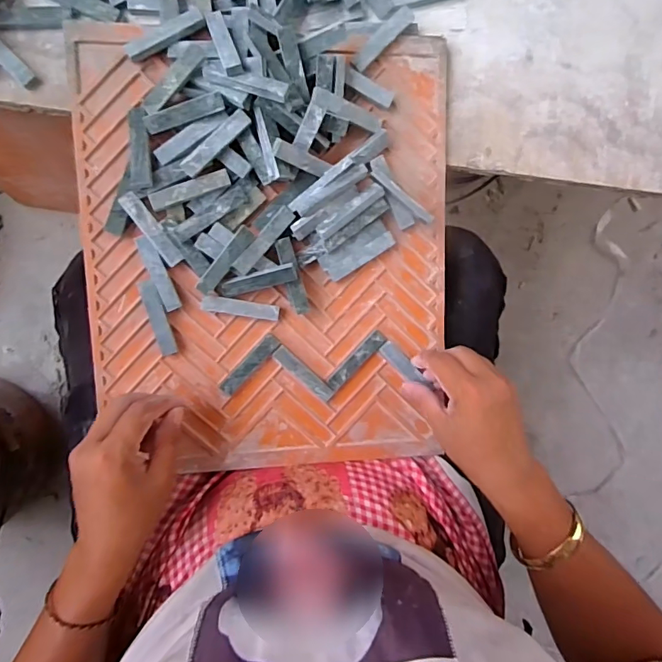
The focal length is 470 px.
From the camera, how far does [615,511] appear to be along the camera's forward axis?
0.934 meters

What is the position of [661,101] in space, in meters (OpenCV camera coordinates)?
(0.296, -0.205, 0.417)

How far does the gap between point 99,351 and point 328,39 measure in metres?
0.302

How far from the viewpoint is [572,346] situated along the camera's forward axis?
892 millimetres

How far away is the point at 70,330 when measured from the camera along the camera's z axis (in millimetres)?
426

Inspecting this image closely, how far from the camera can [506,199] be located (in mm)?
876

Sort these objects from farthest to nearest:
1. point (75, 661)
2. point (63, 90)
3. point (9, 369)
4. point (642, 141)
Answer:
1. point (9, 369)
2. point (642, 141)
3. point (63, 90)
4. point (75, 661)

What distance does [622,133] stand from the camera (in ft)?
1.365

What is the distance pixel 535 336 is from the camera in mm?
879

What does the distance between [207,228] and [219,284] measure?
0.045 metres

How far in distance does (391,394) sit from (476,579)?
0.174 metres

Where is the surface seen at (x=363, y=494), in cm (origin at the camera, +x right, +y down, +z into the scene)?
(2.7, 13.6, 38.5)

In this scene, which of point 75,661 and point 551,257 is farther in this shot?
point 551,257

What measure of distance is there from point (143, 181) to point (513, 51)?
1.088 feet

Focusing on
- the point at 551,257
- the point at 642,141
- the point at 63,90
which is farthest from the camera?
the point at 551,257

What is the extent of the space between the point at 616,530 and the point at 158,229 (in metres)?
1.031

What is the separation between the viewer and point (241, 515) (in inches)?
14.56

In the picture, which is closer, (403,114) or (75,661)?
(75,661)

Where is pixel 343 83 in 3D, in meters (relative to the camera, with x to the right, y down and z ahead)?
(0.010, -0.194, 0.365)

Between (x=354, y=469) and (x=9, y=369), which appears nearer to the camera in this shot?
(x=354, y=469)

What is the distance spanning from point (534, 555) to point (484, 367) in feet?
0.486

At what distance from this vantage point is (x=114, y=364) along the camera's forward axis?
1.266ft

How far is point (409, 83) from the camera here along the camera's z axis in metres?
0.390
